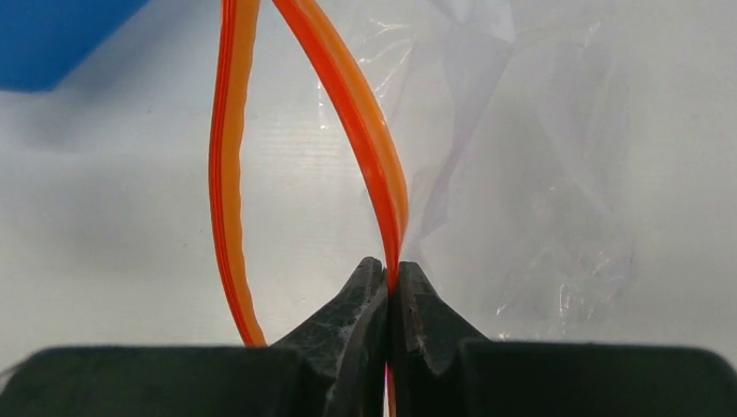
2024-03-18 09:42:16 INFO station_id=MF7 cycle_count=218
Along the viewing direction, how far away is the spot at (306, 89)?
The distance between the lens and the spot at (306, 89) is 365 millimetres.
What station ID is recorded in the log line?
MF7
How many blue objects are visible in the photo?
One
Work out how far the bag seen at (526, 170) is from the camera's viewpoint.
The camera is separated from the bag seen at (526, 170) by 336 millimetres.
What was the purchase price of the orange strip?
The photo does not show its price.
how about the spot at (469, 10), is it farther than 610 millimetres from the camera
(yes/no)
no
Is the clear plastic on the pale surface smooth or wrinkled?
Wrinkled
